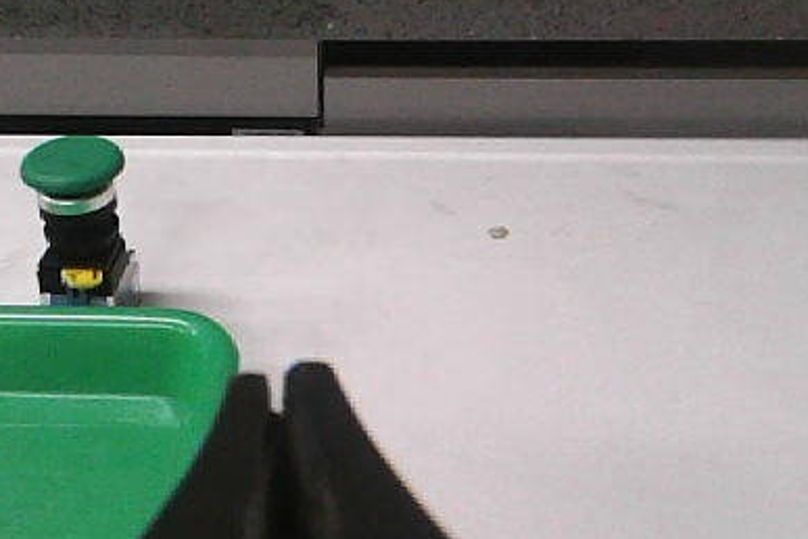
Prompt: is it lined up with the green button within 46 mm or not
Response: Nope

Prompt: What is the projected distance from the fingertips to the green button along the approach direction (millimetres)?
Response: 253 mm

